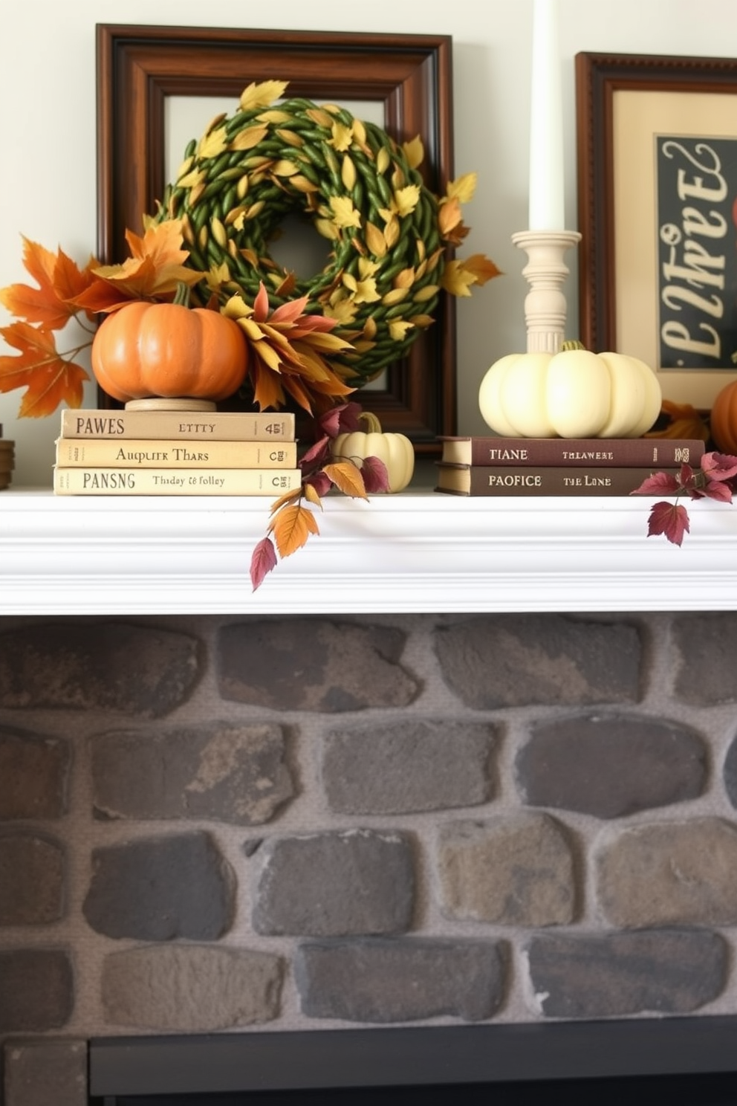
[request] The gray stone block seen at (401, 980) closer than 13 feet to the lens? Answer yes or no.
[reply] Yes
[request] The orange pumpkin seen at (168, 353) closer than 4 feet to the lens? Answer yes or no.
[reply] No
[request] The small white pumpkin seen at (569, 395) closer than 4 feet to the lens? Answer yes or no.
[reply] No
[request] The book spine seen at (176, 480) closer than 10 feet to the lens? Answer yes or no.
[reply] Yes
[request] The cream candlestick holder closer than 2.7 feet to the lens? Answer yes or no.
[reply] No
